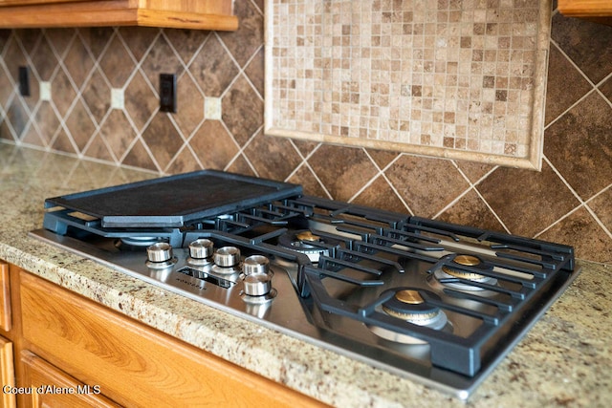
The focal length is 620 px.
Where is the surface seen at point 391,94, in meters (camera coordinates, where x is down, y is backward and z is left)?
(-0.24, -1.34, -0.18)

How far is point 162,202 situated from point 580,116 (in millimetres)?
826

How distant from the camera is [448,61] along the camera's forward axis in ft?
4.09

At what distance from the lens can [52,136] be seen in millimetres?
2191

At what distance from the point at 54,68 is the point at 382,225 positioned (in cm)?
140

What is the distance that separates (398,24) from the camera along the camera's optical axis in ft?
4.26

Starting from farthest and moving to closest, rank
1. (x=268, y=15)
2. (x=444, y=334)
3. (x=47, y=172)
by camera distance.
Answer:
1. (x=47, y=172)
2. (x=268, y=15)
3. (x=444, y=334)

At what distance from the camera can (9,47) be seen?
2.29m

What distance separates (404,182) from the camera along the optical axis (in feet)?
4.44

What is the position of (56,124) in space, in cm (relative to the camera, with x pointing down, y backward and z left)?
(-28, -217, 87)

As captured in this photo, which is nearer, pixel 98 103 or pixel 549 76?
pixel 549 76

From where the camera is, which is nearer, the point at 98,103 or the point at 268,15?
the point at 268,15

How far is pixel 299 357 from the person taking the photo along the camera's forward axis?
77 cm

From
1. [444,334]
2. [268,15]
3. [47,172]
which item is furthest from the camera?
[47,172]

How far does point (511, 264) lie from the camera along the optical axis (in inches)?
43.5

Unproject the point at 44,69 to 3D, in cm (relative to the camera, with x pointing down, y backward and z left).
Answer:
(-47, -216, 91)

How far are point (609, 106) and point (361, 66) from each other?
20.2 inches

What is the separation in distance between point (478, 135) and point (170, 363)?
28.7 inches

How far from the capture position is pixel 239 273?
101cm

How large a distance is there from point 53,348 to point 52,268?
0.18m

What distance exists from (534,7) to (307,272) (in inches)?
25.6

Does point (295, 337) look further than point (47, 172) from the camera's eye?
No

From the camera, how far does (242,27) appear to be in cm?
158
